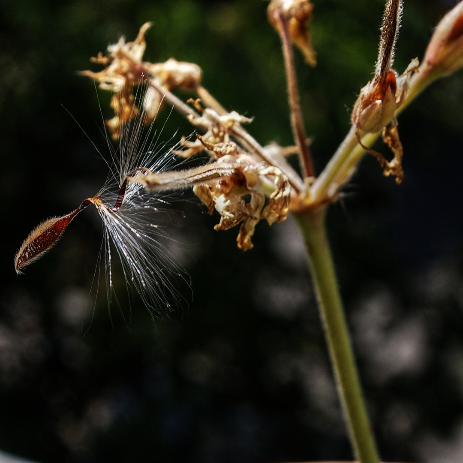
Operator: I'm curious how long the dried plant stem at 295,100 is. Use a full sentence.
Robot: The longest side of the dried plant stem at 295,100 is approximately 1.6 centimetres.
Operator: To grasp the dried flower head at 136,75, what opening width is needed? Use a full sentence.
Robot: Measured across, the dried flower head at 136,75 comes to 1.0 centimetres.
